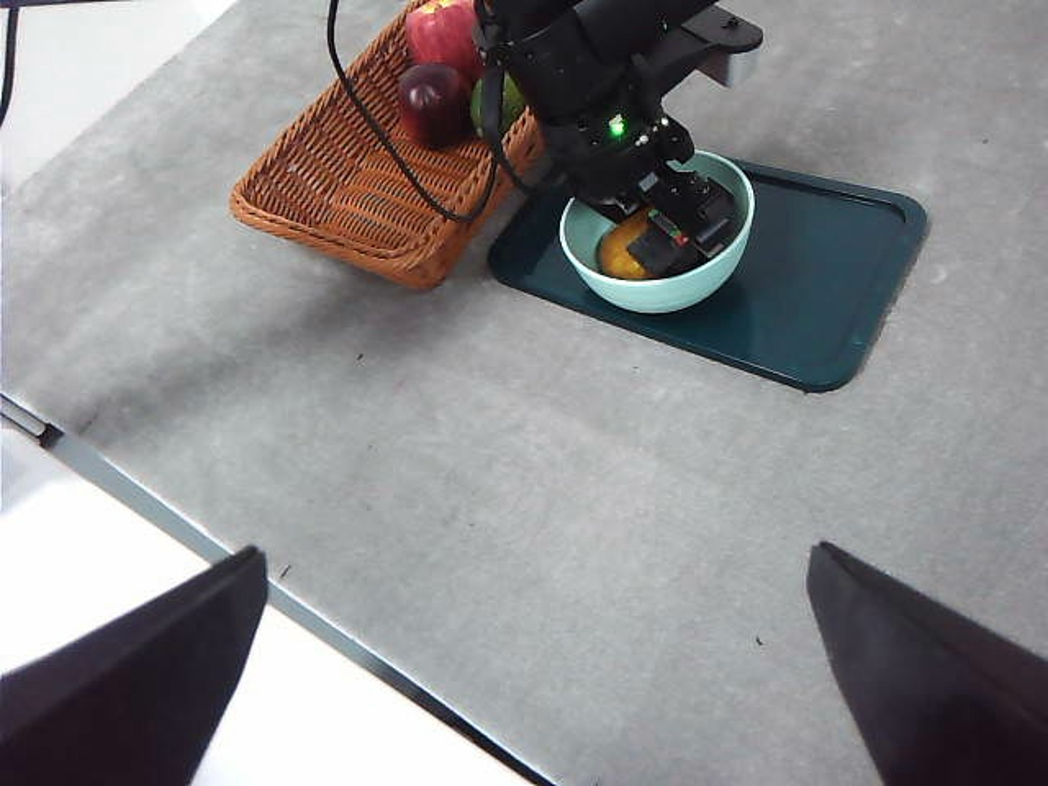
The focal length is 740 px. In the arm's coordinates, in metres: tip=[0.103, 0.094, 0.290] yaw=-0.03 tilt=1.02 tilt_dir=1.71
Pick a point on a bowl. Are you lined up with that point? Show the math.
Bowl: pixel (655, 295)
Spot straight below the gripper: below the image
Gap right in the image ~ 0.015 m
Gap up in the image ~ 0.260 m
Image right, in the arm's axes = (cos(yaw), sin(yaw)) = (cos(-0.03), sin(-0.03)) = (1.000, -0.030)
Image up, in the arm's axes = (-sin(yaw), cos(yaw)) = (0.030, 1.000)
Move = gap right * image right + gap up * image up = 0.015 * (1.000, -0.030) + 0.260 * (0.030, 1.000) = (0.023, 0.260) m
Goal = tip + move = (0.103, 0.094) + (0.023, 0.260) = (0.126, 0.354) m
Distance to move = sqrt(0.023**2 + 0.260**2) = 0.261 m
Lined up (within 0.02 m)? 0.261 >= 0.02, so no
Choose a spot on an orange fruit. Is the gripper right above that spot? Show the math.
Orange fruit: pixel (619, 254)
Spot straight below the gripper: below the image
Gap right in the image ~ -0.004 m
Gap up in the image ~ 0.301 m
Image right, in the arm's axes = (cos(yaw), sin(yaw)) = (cos(-0.03), sin(-0.03)) = (1.000, -0.030)
Image up, in the arm's axes = (-sin(yaw), cos(yaw)) = (0.030, 1.000)
Move = gap right * image right + gap up * image up = -0.004 * (1.000, -0.030) + 0.301 * (0.030, 1.000) = (0.005, 0.301) m
Goal = tip + move = (0.103, 0.094) + (0.005, 0.301) = (0.108, 0.395) m
Distance to move = sqrt(0.005**2 + 0.301**2) = 0.301 m
Lined up (within 0.02 m)? 0.301 >= 0.02, so no
